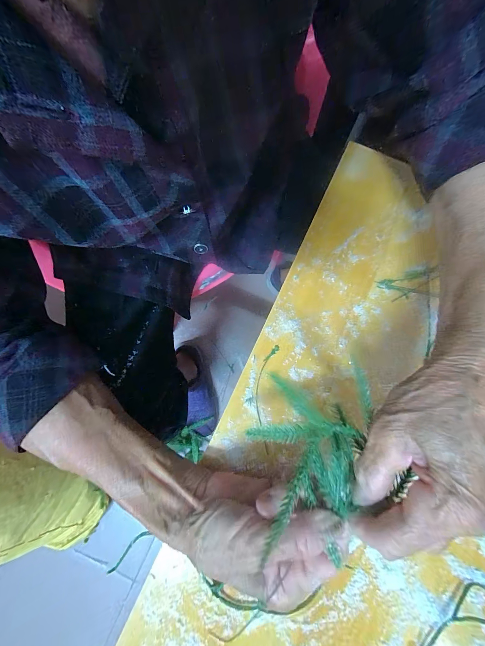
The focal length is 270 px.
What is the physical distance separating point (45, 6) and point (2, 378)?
23.7 centimetres

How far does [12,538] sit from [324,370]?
620 mm

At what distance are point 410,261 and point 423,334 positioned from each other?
0.263 ft

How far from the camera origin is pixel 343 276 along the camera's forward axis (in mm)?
281

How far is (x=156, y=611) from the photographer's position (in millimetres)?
218

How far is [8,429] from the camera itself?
8.44 inches

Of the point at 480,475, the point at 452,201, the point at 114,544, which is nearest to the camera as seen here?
the point at 480,475

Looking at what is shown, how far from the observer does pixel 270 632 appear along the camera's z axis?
8.55 inches

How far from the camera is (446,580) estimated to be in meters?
0.229

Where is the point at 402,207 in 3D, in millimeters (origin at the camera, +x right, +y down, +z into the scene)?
(181, -131, 303)

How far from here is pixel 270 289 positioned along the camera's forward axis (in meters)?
0.793

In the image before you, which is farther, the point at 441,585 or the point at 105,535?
the point at 105,535

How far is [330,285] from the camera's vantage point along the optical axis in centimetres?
28.0

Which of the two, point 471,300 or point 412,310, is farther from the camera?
point 412,310

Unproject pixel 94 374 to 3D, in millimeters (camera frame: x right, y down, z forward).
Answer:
(-145, 50, 261)

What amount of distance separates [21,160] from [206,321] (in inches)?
24.34

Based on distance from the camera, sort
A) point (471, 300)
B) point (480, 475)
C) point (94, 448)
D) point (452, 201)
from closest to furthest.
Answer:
1. point (480, 475)
2. point (471, 300)
3. point (452, 201)
4. point (94, 448)

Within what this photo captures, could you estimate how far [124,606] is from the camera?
25.60 inches

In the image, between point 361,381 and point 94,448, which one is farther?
point 361,381

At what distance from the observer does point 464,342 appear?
149 millimetres

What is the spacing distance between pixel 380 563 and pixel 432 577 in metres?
0.046

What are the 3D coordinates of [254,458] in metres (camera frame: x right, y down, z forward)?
(0.011, 0.124, 0.242)

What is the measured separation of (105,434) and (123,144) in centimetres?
21.4
